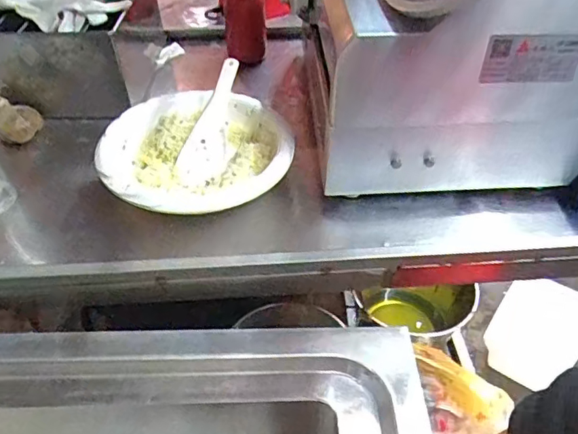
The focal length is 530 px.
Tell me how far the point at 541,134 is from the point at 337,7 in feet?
0.928

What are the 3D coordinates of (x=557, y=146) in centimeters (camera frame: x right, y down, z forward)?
(31.9, -8.3, 63.1)

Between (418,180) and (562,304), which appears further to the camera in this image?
(562,304)

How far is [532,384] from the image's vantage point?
1.371 metres

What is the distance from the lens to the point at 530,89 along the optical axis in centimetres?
57.3

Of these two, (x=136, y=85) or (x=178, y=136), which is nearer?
(x=178, y=136)

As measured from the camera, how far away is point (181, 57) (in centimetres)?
94.2

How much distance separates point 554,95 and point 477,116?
0.083 m

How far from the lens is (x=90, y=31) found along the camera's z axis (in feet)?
2.363

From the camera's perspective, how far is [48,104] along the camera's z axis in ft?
2.609

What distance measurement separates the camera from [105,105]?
0.794 m

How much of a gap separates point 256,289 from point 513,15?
1.250 feet

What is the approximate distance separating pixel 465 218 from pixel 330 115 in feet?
0.748

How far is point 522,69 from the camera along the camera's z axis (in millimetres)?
557

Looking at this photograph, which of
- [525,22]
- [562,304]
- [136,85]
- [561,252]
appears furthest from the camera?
[562,304]

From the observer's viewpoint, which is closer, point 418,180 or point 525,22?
point 525,22

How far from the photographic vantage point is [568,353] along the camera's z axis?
1.281m

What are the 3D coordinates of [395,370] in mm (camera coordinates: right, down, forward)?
(117, 169, 586)

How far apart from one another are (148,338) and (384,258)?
276mm

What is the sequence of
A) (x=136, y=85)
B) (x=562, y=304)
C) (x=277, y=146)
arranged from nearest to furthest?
(x=277, y=146)
(x=136, y=85)
(x=562, y=304)

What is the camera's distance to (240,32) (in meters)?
0.908

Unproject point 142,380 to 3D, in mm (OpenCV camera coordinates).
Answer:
(-155, 173, 559)

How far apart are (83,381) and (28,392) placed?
5.5 centimetres
